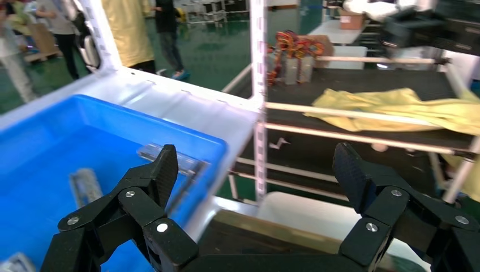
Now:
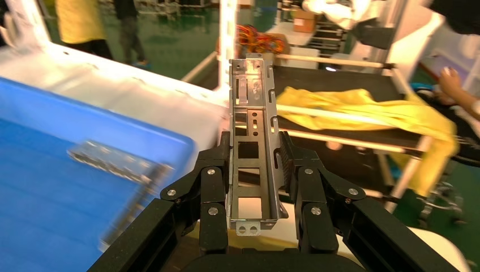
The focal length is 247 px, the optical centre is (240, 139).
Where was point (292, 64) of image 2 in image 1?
[334, 65]
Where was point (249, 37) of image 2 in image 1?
[288, 42]
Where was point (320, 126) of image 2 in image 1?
[359, 128]
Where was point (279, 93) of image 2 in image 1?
[318, 96]
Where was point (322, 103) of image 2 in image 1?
[361, 105]
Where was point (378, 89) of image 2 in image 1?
[428, 87]
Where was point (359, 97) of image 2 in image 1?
[402, 97]
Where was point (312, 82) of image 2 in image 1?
[354, 83]
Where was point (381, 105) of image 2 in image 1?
[426, 104]
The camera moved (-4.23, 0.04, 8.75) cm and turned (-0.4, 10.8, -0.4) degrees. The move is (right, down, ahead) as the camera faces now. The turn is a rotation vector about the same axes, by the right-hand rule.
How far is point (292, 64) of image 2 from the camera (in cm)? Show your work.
Same point in image 1: (334, 65)
Lens distortion: small
Corrected for the turn = (334, 65) rotated by (0.4, -10.8, 0.4) degrees = (284, 67)
Shift in x = 284 - 292 = -8 px, too small to triangulate
Estimated depth ≈ 194.6 cm
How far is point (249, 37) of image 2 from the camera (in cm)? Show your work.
Same point in image 1: (288, 42)
Lens distortion: small
Corrected for the turn = (288, 42) rotated by (0.4, -10.8, 0.4) degrees = (242, 42)
Shift in x = 242 - 249 = -7 px, too small to triangulate
Estimated depth ≈ 175.5 cm
